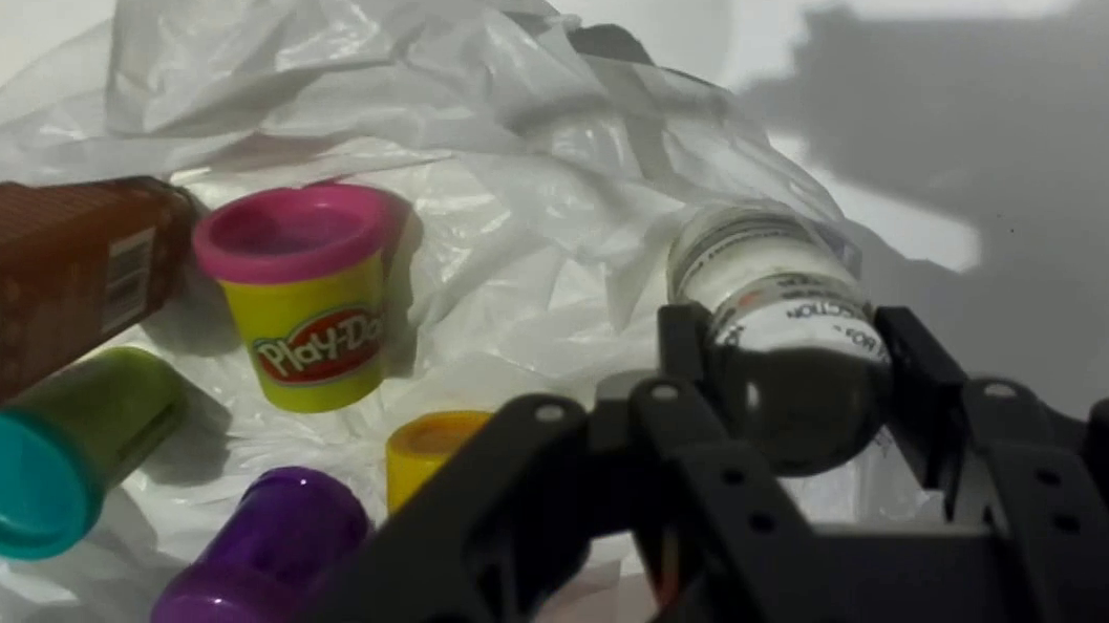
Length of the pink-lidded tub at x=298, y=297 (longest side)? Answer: About 6.4 centimetres.
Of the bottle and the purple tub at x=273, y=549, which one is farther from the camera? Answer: The purple tub.
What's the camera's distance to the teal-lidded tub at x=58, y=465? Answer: About 22.0 centimetres.
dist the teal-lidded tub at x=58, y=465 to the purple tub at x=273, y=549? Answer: About 6.6 centimetres.
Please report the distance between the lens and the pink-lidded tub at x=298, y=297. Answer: About 20.6 centimetres.
